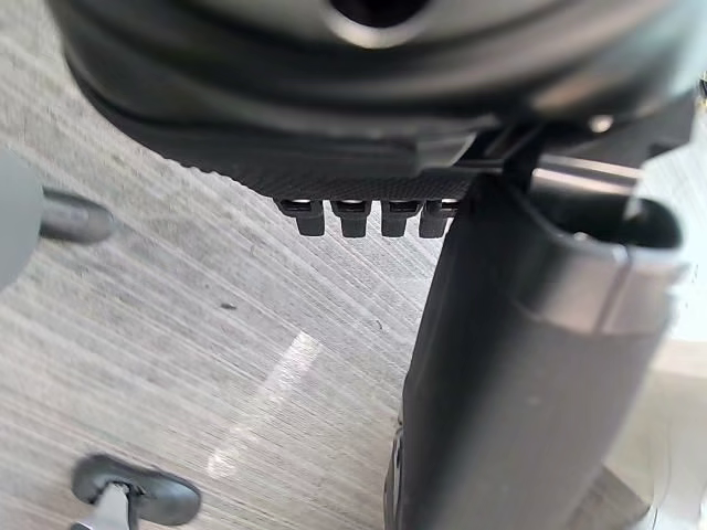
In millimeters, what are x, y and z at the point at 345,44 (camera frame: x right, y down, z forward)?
(-3, -29, 40)

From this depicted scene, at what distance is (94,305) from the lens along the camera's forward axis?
534 mm

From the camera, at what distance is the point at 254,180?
0.07m

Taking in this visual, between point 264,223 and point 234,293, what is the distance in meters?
0.15

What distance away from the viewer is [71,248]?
51.9 centimetres

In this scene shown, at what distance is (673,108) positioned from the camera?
0.04 m

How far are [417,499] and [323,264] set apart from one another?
0.65 meters

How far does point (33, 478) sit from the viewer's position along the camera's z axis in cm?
50.3

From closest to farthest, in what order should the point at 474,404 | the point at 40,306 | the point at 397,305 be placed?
1. the point at 474,404
2. the point at 40,306
3. the point at 397,305

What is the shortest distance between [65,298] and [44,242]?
0.299 ft

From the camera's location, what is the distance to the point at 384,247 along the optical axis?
2.530ft

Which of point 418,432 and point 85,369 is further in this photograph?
point 85,369

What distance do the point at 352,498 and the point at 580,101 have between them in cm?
88.7

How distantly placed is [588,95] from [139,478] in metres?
0.74

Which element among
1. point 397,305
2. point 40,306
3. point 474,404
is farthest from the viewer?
point 397,305

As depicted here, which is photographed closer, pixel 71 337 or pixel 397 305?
pixel 71 337

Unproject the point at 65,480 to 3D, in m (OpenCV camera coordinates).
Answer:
(-0.492, 0.322, 0.523)

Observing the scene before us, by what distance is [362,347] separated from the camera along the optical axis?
0.75 meters

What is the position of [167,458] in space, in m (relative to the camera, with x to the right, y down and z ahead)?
(-0.359, 0.314, 0.585)

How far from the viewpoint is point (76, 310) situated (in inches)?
20.61

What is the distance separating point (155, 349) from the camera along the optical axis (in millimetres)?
571
